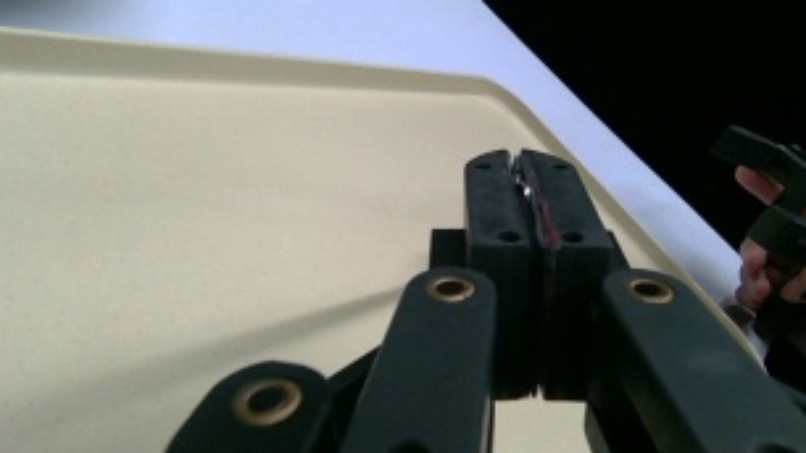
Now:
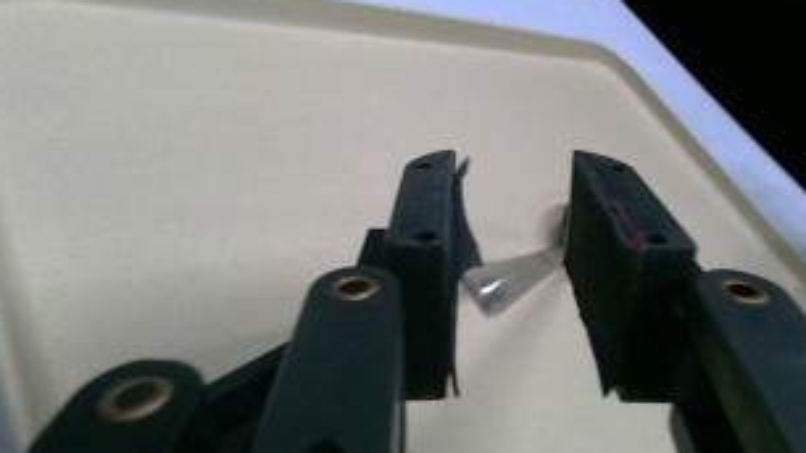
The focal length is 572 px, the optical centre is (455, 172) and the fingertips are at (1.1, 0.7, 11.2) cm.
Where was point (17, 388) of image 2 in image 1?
out of view
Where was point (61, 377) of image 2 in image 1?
out of view
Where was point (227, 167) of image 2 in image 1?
[70, 236]
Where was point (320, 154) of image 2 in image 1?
[181, 213]
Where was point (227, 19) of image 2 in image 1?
[75, 77]
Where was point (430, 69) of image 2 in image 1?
[308, 115]
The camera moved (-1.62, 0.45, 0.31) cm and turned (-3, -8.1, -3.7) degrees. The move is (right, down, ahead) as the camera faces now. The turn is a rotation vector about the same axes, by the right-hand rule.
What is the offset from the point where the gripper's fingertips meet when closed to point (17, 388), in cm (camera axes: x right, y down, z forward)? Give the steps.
Same point in image 1: out of view, so can't triangulate
Depth: about 9.5 cm
Right of the camera = (x - centre x) * depth / focal length = (17 - 455) * 9.5 / 572 = -7.3 cm
Down from the camera = (y - centre y) * depth / focal length = (388 - 172) * 9.5 / 572 = 3.6 cm
Offset = (right, down, depth) - fingertips = (-7.3, 3.6, 9.5) - (1.1, 0.7, 11.2) = (-8.4, 2.9, -1.7) cm
Between the fingers? no
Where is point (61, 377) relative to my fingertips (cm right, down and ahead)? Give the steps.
Same point in image 1: out of view, so can't triangulate
Depth: about 10.5 cm
Right of the camera = (x - centre x) * depth / focal length = (61 - 455) * 10.5 / 572 = -7.2 cm
Down from the camera = (y - centre y) * depth / focal length = (377 - 172) * 10.5 / 572 = 3.8 cm
Offset = (right, down, depth) - fingertips = (-7.2, 3.8, 10.5) - (1.1, 0.7, 11.2) = (-8.3, 3.1, -0.7) cm
Between the fingers? no
